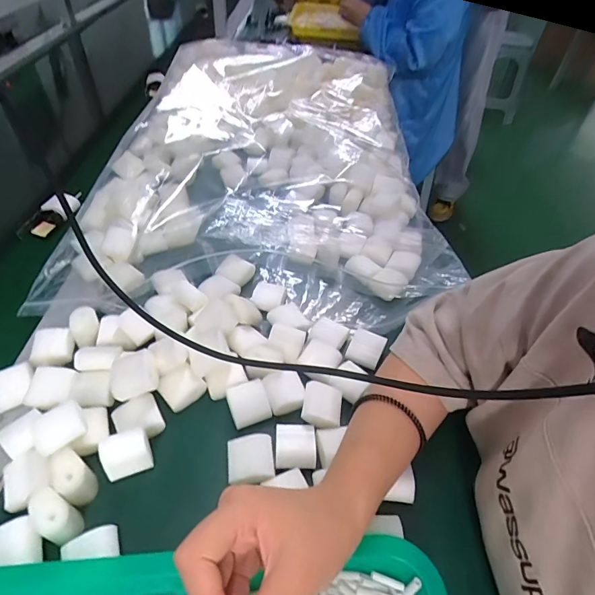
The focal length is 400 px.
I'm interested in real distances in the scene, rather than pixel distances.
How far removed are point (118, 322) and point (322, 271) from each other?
24.2 centimetres

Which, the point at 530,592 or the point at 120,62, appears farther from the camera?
the point at 120,62

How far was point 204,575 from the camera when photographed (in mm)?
184

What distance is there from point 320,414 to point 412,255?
0.25m

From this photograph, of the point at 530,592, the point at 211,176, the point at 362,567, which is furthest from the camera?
the point at 211,176

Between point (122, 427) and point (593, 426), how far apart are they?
12.84 inches

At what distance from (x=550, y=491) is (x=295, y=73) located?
744 mm

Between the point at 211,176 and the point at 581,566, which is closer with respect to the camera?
the point at 581,566

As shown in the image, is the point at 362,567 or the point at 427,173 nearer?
the point at 362,567

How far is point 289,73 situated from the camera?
73.2cm

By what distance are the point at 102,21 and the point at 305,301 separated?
1136 mm

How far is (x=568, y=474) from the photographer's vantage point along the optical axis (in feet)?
0.70

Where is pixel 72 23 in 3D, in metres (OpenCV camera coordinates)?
(-0.622, -0.758, 1.101)

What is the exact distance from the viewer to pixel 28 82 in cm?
108.1

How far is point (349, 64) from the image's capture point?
0.73 metres

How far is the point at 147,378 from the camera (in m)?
0.34

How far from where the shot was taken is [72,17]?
3.564 feet

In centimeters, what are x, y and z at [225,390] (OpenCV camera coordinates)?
(-6.7, 8.5, 36.6)

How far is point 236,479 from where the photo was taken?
31.1 centimetres

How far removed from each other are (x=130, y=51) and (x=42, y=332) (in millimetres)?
1102

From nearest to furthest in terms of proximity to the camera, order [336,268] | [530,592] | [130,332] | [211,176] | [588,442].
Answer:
[588,442]
[530,592]
[130,332]
[336,268]
[211,176]

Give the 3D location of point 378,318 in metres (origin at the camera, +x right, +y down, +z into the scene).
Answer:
(0.091, 0.024, 0.446)

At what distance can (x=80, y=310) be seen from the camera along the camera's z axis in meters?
0.39
